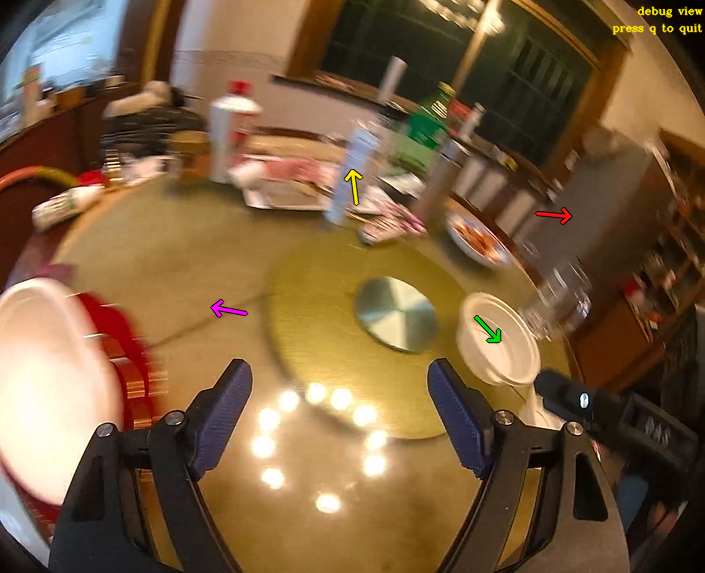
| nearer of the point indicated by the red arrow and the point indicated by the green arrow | point indicated by the green arrow |
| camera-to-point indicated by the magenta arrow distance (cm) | 29.5 |
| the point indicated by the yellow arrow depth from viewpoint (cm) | 37.7 |
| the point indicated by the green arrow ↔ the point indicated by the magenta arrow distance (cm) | 40.2 |
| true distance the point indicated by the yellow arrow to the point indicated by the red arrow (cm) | 164.8 |
